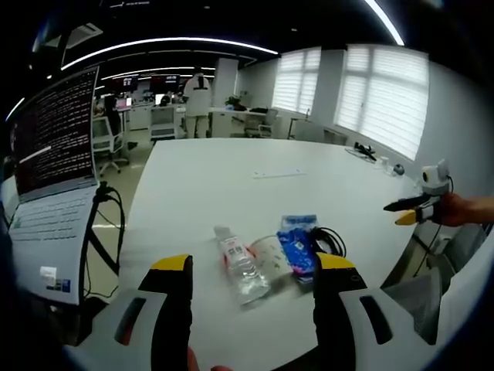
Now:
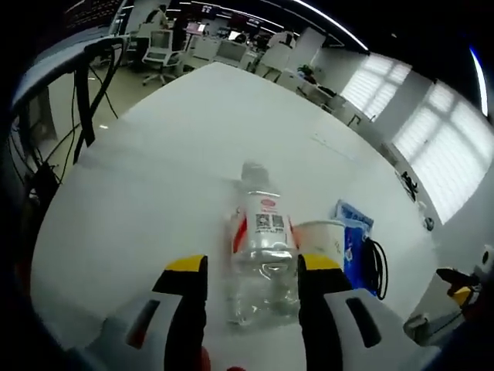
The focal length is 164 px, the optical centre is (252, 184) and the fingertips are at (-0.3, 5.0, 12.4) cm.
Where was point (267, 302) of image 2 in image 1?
[254, 288]
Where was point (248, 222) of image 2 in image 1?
[226, 255]
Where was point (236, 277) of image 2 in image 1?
[235, 284]
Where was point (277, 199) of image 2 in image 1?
[235, 239]
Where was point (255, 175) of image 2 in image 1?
[222, 233]
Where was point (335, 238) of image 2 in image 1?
[269, 244]
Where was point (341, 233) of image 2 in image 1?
[274, 240]
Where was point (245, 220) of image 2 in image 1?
[224, 255]
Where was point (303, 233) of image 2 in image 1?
[254, 248]
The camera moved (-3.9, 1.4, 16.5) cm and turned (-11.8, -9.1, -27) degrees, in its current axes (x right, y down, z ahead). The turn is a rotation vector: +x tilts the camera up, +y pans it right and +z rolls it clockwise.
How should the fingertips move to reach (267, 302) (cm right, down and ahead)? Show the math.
In image 1: (254, 288)
Lens distortion: large, but it has little effect on this depth
Without the rotation = (254, 288) rotated by (11.8, 9.1, 27) degrees = (242, 243)
Disparity in y = 243 - 302 = -59 px
Pixels from centre = 243 - 184 = 59 px
Depth = (focal length * move down - pixels from centre * move ahead) / disparity = (164 * 1.4 - 59 * 16.5) / (-59) = (229.6 - 973.5) / (-59) = -743.9 / (-59) = 12.6 cm
Right of the camera: about 1.4 cm
Down from the camera: about 11.2 cm
From the fingertips = (right, down, depth) - fingertips = (1.4, 11.2, 12.6) - (-0.3, 5.0, 12.4) = (1.7, 6.2, 0.2) cm
Between the fingers? no
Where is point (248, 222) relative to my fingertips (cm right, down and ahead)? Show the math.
In image 1: (226, 255)
Lens distortion: too large to triangulate
Estimated depth: about 13.0 cm
Right of the camera = (x - centre x) * depth / focal length = (248 - 252) * 13.0 / 164 = -0.3 cm
Down from the camera = (y - centre y) * depth / focal length = (222 - 184) * 13.0 / 164 = 3.0 cm
From the fingertips = (right, down, depth) - fingertips = (-0.3, 3.0, 13.0) - (-0.3, 5.0, 12.4) = (0.0, -2.0, 0.6) cm
Between the fingers? no
